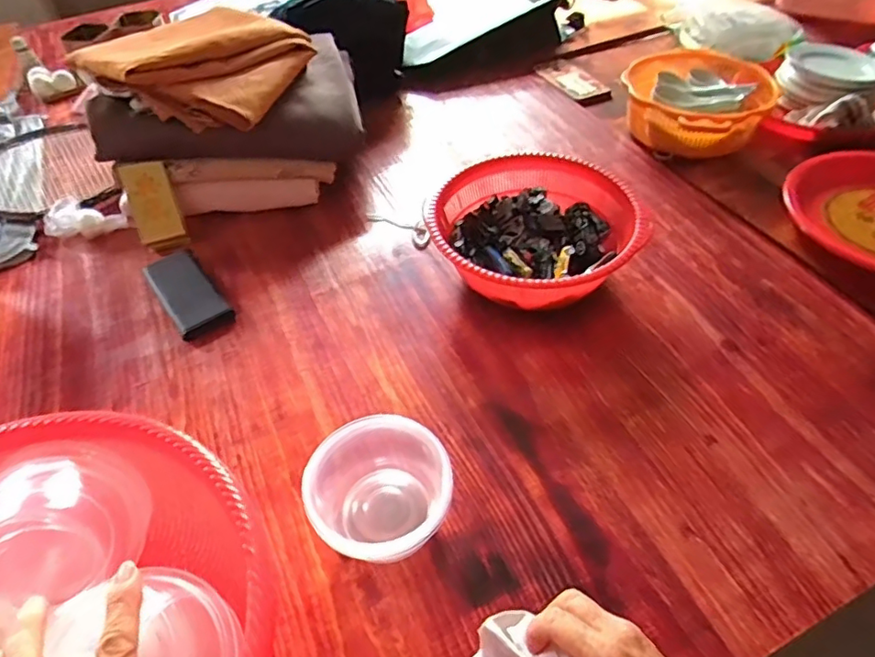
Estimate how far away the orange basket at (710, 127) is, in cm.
88.6
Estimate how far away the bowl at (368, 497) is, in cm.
47.2
